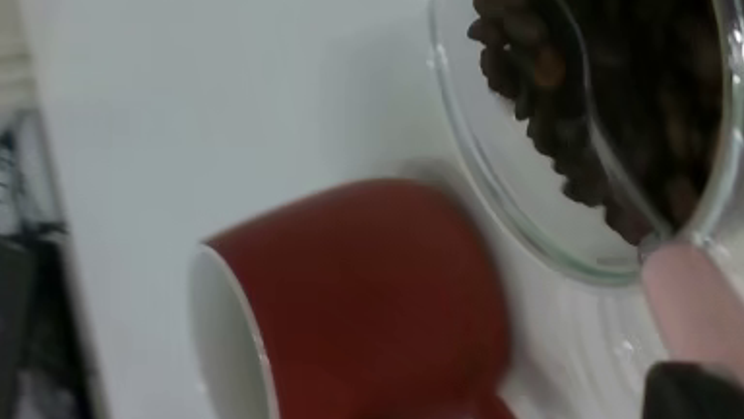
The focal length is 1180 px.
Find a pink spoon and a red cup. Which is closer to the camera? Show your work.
Pink spoon: at (737, 348), depth ≈ 12.8 cm
Red cup: at (357, 348), depth ≈ 35.6 cm
Depths: 12.8 < 35.6
Closer to the camera: pink spoon
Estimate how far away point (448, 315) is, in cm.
37.0
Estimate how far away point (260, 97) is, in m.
0.546
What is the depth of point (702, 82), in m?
0.200
